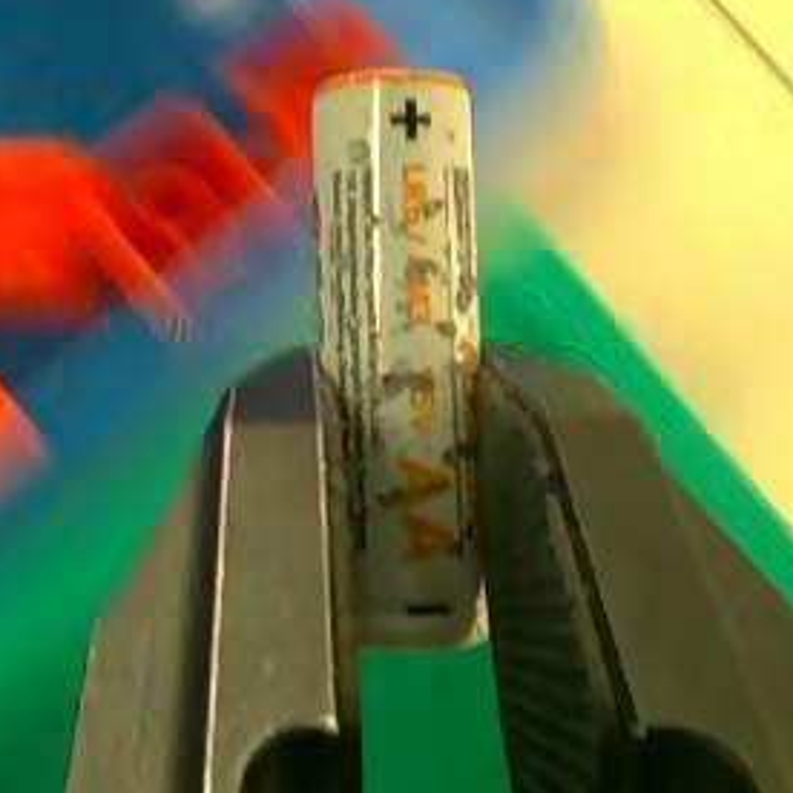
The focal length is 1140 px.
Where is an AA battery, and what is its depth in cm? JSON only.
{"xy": [397, 363], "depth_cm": 9.2}
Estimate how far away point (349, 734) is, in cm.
6.0
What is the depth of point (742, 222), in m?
0.228
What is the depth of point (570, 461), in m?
0.074
